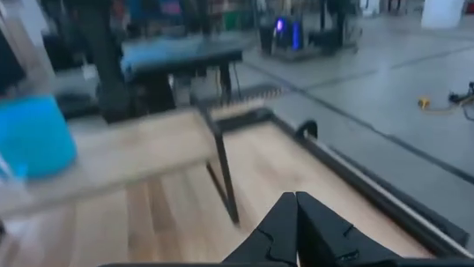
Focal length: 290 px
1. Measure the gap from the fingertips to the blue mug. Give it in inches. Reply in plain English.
The distance separating the blue mug from the fingertips is 15.5 inches.
